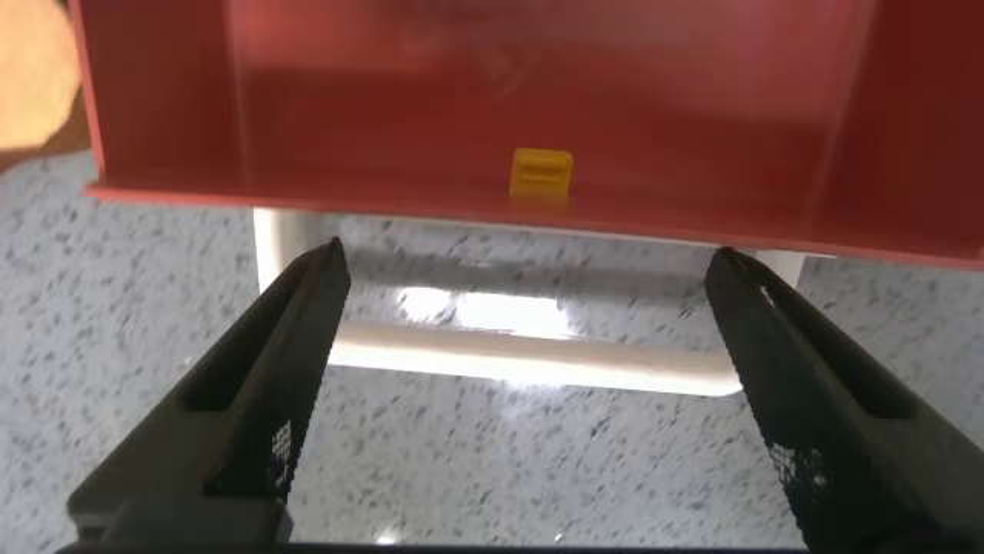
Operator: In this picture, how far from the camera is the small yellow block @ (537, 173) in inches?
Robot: 6.5
